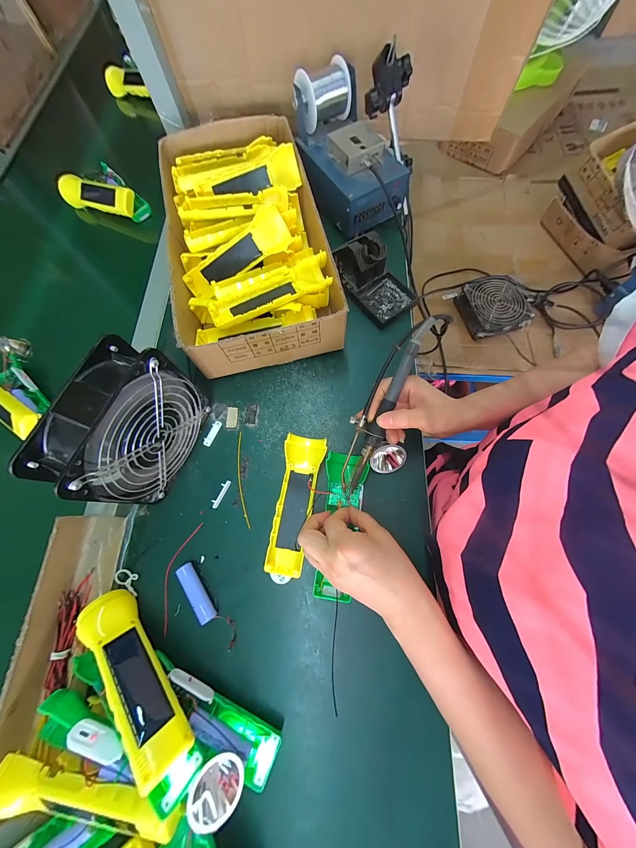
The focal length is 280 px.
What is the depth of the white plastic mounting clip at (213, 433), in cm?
38.0
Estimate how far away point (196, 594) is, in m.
0.309
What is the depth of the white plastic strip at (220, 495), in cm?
35.5
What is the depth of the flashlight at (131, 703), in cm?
25.7
